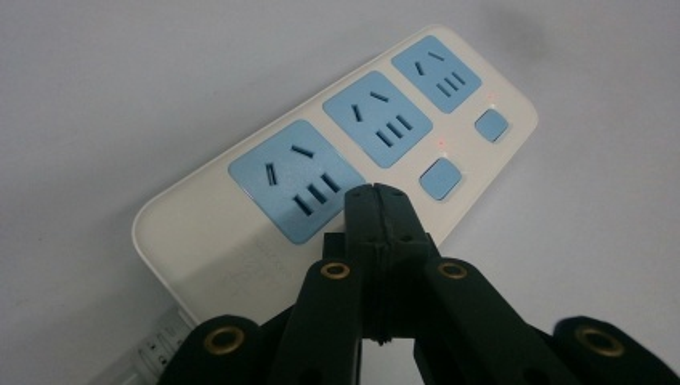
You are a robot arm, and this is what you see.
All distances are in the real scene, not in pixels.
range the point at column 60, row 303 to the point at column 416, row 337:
11.0cm
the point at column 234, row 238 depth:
10.1cm
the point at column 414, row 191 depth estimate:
12.5cm
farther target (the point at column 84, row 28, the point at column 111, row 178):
the point at column 84, row 28
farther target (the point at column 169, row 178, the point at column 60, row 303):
the point at column 169, row 178
